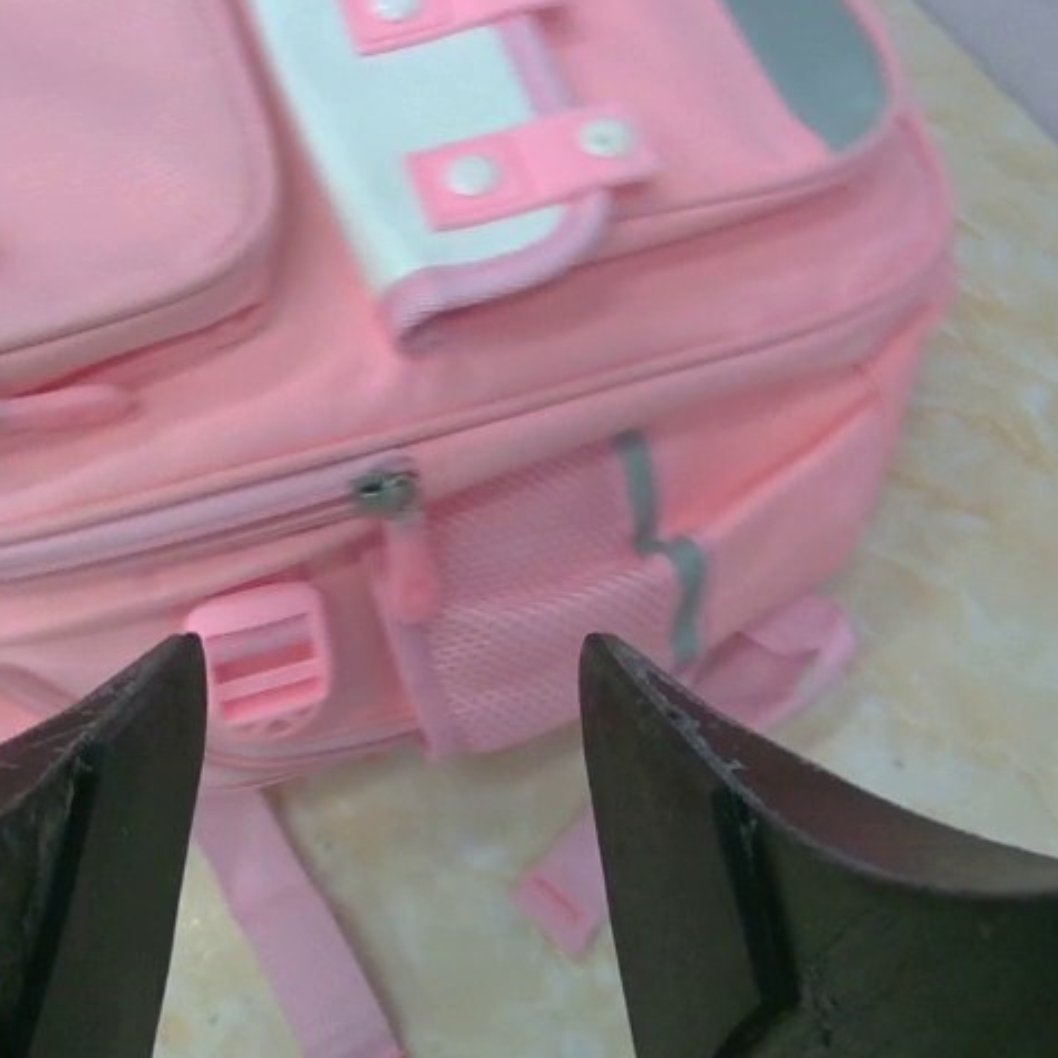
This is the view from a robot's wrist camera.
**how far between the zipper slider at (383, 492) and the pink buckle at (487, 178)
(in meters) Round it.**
0.08

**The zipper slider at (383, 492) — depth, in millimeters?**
223

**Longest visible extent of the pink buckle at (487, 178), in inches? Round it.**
2

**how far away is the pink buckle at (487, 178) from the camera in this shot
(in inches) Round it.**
9

